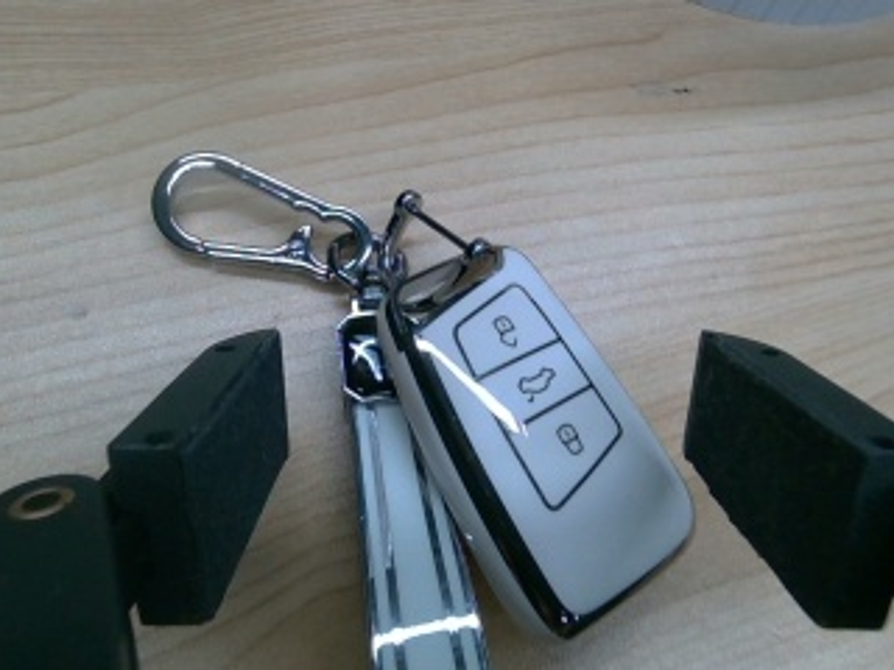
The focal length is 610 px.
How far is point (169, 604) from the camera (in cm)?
6.8
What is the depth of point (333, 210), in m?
0.131
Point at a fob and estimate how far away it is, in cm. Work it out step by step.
Location: (546, 462)
Endpoints: (435, 268), (622, 595)
Size in the image = √((622 - 435)² + (595 - 268)²) = 377 px
True size ≈ 6.4 cm
Distance from the camera = focal length · true size / size in the image = 610 · 6.4 / 377 = 10.4 cm
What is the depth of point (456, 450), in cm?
9.7
